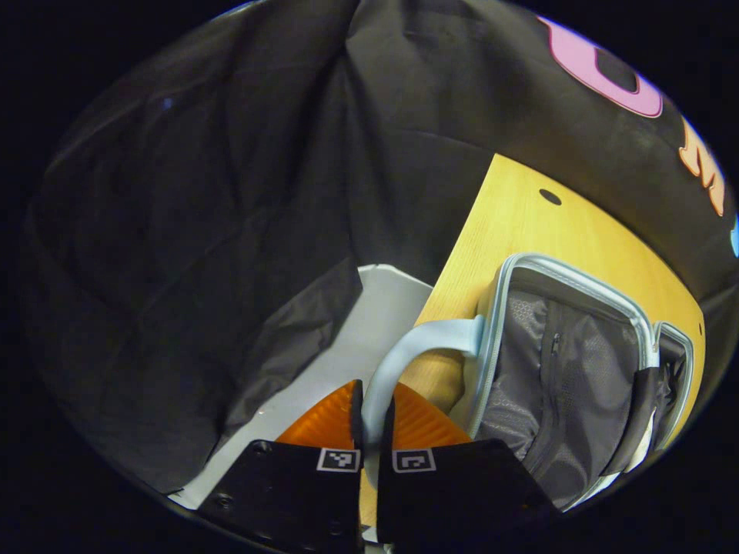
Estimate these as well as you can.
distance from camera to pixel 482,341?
15.4 centimeters
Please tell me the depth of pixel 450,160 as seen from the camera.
53.4 centimeters
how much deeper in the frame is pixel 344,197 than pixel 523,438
55.9 centimeters
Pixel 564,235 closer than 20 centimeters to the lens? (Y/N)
N
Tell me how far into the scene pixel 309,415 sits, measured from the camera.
9.5 centimeters
